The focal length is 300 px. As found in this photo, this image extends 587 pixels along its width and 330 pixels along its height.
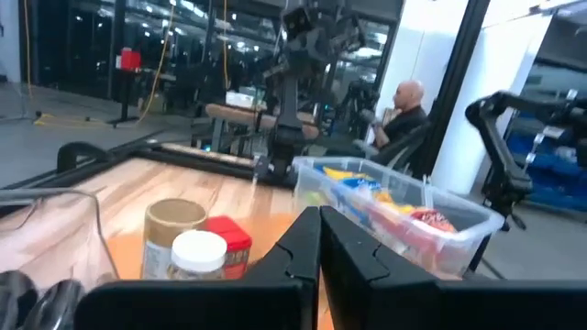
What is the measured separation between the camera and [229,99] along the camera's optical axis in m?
2.28

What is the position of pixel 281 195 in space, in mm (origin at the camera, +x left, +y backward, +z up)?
(34, -710, -66)

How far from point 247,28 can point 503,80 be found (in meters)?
3.55

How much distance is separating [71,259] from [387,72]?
4607 mm

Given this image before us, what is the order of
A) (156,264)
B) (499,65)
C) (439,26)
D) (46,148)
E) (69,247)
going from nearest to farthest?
(156,264) → (69,247) → (46,148) → (499,65) → (439,26)

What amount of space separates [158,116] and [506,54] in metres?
4.97

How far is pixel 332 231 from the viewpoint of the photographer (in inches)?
3.32

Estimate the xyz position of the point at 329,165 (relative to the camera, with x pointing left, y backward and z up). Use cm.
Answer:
(-5.9, -50.7, 0.4)

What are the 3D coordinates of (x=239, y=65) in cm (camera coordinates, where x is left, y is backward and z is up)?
(84.2, -449.2, 155.4)

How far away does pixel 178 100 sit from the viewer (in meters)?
4.61

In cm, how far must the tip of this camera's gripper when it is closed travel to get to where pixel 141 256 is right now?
28.0

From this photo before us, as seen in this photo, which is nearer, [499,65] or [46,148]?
[46,148]

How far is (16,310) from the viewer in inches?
9.97

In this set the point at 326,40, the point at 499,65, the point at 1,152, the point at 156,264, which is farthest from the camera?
the point at 499,65

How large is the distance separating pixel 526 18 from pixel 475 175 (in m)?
2.03

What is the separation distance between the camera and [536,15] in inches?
136.28

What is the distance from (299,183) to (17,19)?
5.87 meters

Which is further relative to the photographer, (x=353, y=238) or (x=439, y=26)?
(x=439, y=26)

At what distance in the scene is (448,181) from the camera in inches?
164.46

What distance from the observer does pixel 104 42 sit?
4449 millimetres

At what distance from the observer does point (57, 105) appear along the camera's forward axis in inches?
165.51

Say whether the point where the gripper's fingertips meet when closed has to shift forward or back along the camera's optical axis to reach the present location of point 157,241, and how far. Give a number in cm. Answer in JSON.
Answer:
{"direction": "forward", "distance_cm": 16.3}

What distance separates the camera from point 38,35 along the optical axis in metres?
4.36

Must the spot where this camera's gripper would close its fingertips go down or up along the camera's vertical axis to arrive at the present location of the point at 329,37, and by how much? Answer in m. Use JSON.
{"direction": "up", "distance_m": 0.238}

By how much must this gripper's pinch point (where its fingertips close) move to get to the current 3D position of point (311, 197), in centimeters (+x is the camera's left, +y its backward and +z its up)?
(-1.4, -33.7, -2.5)

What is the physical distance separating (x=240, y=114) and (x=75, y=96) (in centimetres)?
434.5

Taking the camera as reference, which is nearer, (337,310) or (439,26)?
(337,310)
